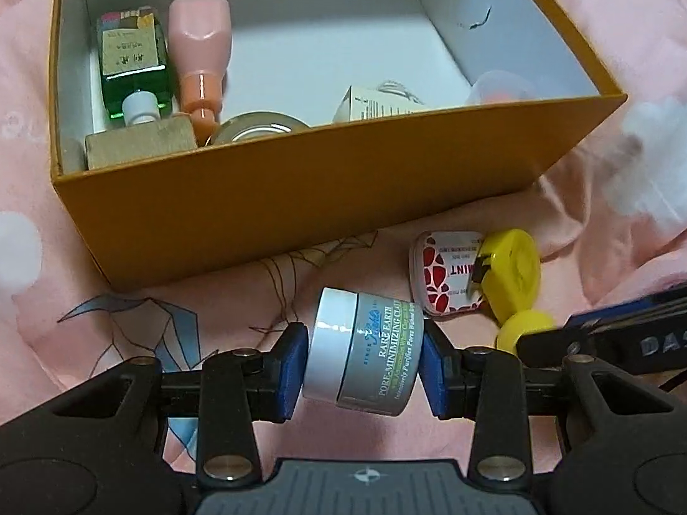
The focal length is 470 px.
Q: If rows were numbered upward starting from the bottom edge, which of the pink bottle near (200, 29) or the small jar near (365, 344) would be in a lower-numbered row?
A: the small jar
Q: If the pink bottle near (200, 29) and the small jar near (365, 344) traded places, would the pink bottle near (200, 29) end up to the left or right of the small jar near (365, 344)?
A: right
Q: If the image is rotated 180 degrees, which side of the small jar near (365, 344) does the pink bottle near (200, 29) end up on: right or left?
A: right
